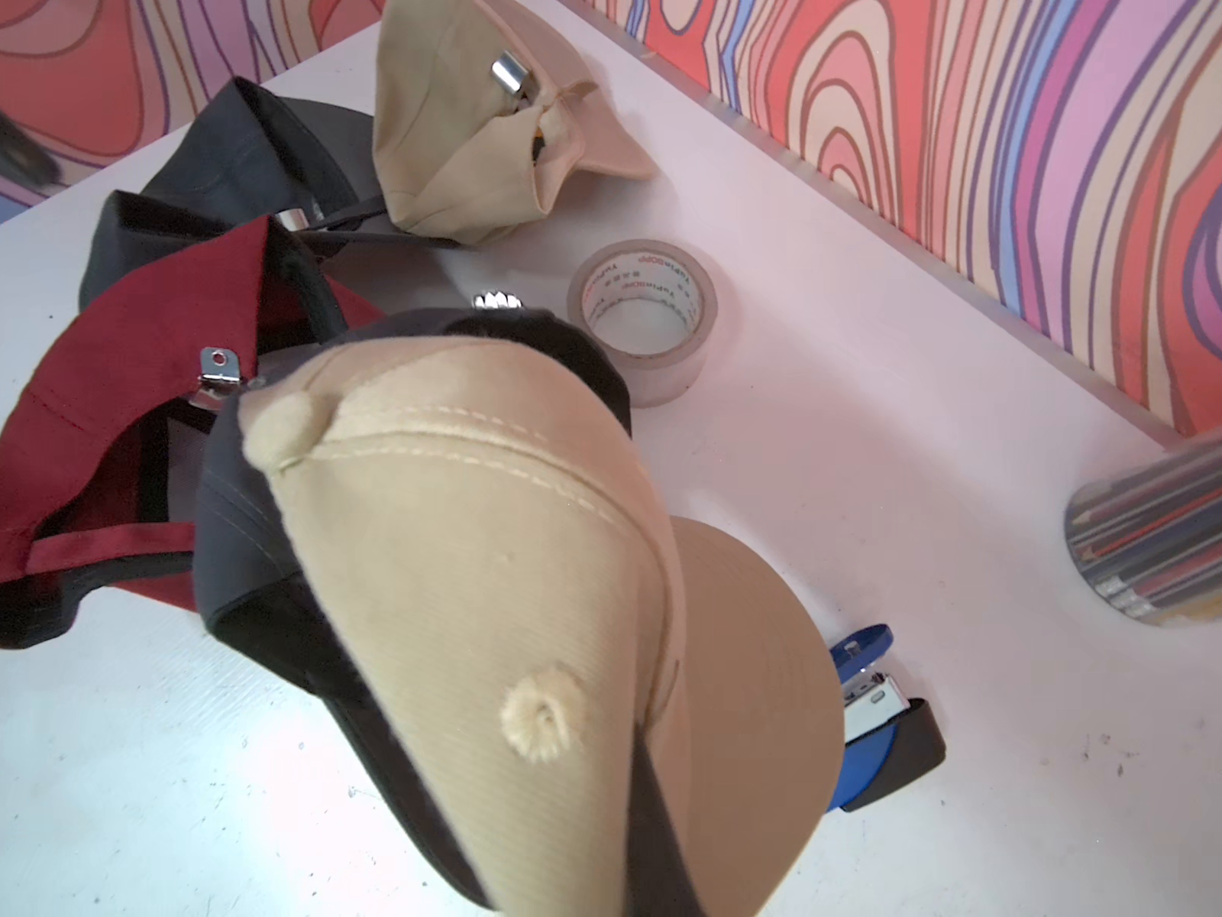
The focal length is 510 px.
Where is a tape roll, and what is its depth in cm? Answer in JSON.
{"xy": [642, 294], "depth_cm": 39.0}
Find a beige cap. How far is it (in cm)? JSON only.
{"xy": [464, 179], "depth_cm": 32.7}
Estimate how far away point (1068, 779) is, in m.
0.272
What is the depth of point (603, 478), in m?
0.085
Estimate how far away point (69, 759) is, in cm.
28.5
